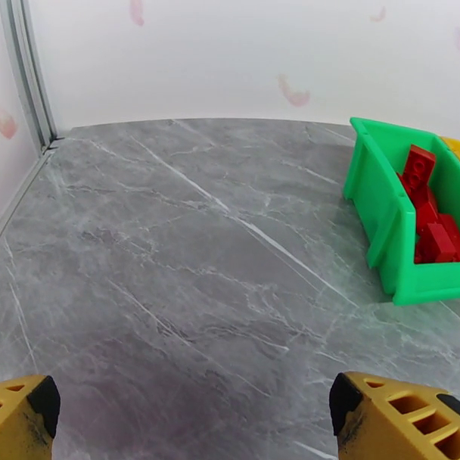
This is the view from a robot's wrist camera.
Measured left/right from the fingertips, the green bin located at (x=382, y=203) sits 15.3 cm right.
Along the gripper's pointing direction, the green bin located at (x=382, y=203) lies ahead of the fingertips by 15.6 cm.
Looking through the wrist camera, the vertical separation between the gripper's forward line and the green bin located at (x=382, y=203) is 0.7 cm up.
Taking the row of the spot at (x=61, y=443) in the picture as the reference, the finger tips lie above it.
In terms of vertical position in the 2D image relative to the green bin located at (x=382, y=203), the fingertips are further down.
